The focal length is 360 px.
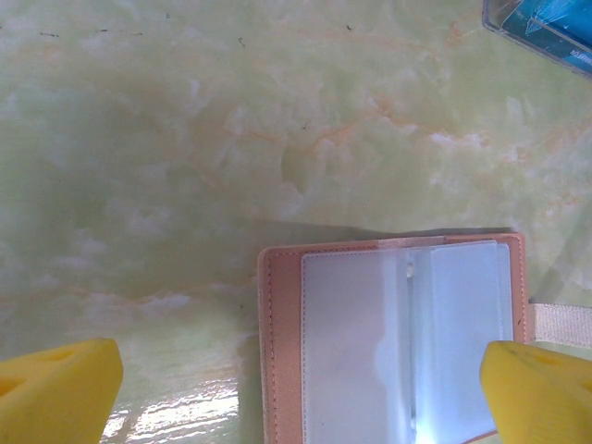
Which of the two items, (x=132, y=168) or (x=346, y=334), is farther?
(x=346, y=334)

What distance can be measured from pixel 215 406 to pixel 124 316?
0.05 metres

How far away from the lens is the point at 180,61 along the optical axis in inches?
5.47

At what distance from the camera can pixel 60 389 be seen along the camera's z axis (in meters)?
0.07

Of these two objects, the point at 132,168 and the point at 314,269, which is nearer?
the point at 132,168

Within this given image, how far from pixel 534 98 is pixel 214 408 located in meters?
0.24

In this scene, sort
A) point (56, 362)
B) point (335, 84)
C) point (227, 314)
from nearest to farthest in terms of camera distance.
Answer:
point (56, 362) < point (227, 314) < point (335, 84)

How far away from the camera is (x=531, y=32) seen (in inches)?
8.19

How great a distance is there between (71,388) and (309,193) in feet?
0.36

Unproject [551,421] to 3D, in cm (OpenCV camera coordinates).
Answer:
(5.0, 3.9, 7.0)

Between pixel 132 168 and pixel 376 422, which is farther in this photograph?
pixel 376 422

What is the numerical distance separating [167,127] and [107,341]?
8.0 cm

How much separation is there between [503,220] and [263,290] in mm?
144

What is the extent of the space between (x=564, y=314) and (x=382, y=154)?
0.14 metres

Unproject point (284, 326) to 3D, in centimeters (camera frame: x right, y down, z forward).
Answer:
(-0.5, 4.4, 15.3)

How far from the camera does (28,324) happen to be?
11.9 cm

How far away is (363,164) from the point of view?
0.17 metres

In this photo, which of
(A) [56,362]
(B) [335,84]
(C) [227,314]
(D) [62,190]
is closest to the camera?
(A) [56,362]

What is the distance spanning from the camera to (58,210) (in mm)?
123

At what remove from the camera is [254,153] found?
149mm

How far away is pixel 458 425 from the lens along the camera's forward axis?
17.8cm

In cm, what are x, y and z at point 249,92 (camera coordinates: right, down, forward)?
(-1.9, -5.3, 14.9)

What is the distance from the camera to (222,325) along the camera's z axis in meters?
0.14
